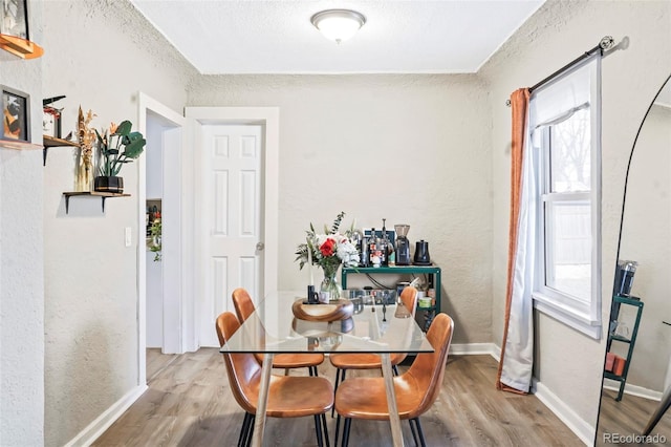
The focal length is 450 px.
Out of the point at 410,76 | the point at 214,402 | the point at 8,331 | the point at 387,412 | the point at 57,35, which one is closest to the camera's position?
the point at 8,331

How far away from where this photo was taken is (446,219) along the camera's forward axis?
408 centimetres

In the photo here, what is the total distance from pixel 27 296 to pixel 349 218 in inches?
114

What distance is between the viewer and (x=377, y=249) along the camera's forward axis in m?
3.88

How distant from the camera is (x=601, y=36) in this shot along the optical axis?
2395 mm

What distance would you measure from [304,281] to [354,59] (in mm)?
1950

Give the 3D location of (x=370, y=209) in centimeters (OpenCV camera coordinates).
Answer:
(32, -13, 409)

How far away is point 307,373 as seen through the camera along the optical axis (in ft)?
11.7

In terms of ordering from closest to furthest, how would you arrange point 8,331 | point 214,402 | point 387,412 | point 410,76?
point 8,331
point 387,412
point 214,402
point 410,76

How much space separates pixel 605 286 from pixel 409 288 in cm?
106

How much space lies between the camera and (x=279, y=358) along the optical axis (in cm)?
266

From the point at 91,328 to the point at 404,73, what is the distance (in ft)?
10.3

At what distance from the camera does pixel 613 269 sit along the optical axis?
2301 mm

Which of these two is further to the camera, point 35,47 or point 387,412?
point 387,412

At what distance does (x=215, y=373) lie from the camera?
11.6 ft

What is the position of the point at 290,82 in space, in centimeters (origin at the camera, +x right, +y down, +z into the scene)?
(-40, -127, 407)

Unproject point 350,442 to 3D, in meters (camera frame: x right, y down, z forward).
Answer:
(0.08, 1.19, 2.46)

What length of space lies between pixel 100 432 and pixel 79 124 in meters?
1.71

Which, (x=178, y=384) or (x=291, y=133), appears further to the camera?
(x=291, y=133)

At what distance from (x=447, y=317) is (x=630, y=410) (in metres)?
0.79

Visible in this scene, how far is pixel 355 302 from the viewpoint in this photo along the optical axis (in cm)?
270

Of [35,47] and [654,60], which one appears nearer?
[35,47]

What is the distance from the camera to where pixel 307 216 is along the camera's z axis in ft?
13.4
